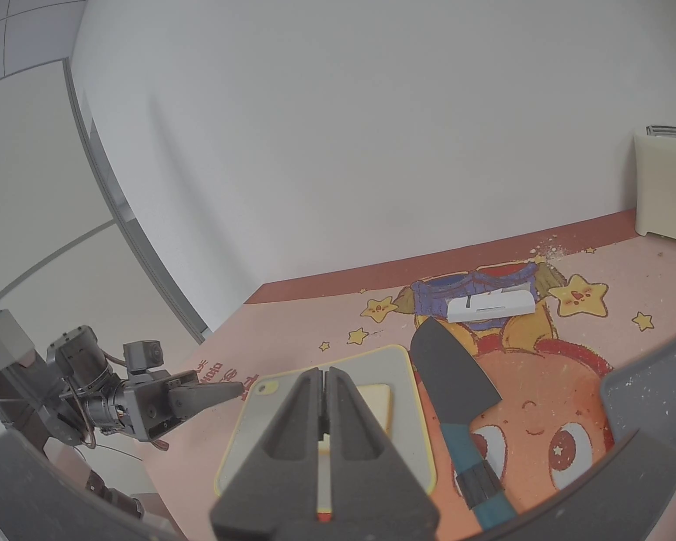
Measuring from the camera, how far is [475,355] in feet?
0.778

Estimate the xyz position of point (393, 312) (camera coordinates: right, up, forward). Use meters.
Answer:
(0.093, -0.071, 0.374)

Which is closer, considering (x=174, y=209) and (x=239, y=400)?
(x=239, y=400)

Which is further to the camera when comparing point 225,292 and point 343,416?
point 225,292

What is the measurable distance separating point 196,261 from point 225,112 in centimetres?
72.8

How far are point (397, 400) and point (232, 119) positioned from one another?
680 mm

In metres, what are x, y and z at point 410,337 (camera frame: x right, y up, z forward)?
(0.103, -0.096, 0.310)

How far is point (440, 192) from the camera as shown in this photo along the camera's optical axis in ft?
1.303

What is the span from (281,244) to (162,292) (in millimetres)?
369

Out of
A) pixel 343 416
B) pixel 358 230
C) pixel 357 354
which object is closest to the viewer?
pixel 343 416

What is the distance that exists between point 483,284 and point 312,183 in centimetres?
40.4

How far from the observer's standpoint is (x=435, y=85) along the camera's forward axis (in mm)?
292

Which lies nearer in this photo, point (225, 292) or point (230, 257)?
point (230, 257)

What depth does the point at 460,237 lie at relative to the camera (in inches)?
16.87

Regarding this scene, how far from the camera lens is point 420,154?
1.223 feet

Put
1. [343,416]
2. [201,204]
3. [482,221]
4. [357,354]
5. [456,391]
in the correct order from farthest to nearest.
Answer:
[201,204] > [482,221] > [357,354] > [456,391] > [343,416]

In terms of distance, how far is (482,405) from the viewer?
18.2 centimetres

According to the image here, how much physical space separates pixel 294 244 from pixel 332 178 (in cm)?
23.4

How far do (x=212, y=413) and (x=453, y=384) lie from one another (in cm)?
38.1

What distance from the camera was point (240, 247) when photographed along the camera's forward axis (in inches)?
29.57

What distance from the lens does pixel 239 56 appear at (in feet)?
1.199

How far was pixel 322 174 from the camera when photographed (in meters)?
0.476

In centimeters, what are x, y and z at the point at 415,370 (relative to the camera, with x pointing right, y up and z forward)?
(9.5, -12.4, 26.2)
